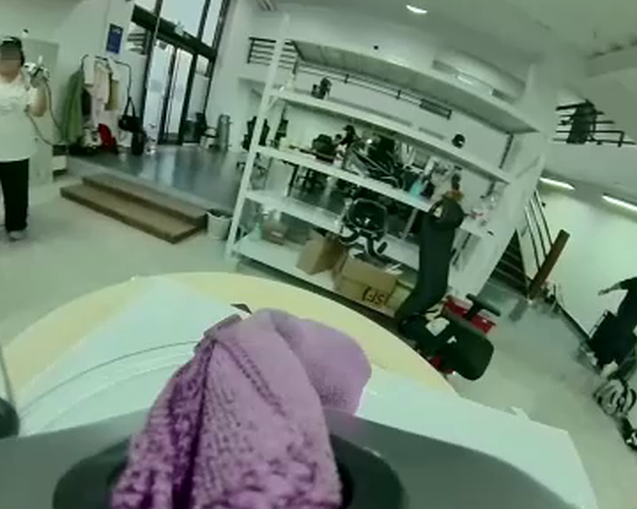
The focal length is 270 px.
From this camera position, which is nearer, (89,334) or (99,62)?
(89,334)

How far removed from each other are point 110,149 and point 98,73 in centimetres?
125.2

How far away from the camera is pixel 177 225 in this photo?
7.689 feet

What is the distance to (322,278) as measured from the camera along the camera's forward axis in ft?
7.48

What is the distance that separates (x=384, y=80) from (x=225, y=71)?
6.54m

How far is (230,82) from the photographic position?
685.3 centimetres

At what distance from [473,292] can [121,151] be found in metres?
5.29

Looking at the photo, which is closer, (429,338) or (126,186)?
(429,338)

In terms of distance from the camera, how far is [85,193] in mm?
2245

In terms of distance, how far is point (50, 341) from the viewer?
30.1cm

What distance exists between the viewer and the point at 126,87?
128.98 inches

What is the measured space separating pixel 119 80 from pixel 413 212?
188.52 inches

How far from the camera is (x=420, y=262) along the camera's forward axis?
151.5 centimetres

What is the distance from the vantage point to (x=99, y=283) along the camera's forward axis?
1468mm

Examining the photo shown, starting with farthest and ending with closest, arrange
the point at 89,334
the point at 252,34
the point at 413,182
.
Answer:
the point at 252,34, the point at 413,182, the point at 89,334

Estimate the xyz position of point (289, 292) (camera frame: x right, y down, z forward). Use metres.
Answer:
(-0.084, 0.114, 0.795)

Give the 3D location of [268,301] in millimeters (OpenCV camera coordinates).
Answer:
(-133, 128, 712)

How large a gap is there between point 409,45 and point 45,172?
27.645 ft

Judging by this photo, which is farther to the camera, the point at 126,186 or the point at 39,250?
the point at 126,186

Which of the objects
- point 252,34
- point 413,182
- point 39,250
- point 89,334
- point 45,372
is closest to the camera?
point 45,372

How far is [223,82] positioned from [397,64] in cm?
692.0

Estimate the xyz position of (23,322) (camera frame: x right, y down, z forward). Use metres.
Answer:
(-1.697, 0.404, 0.923)

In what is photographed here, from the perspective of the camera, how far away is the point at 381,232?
2085mm
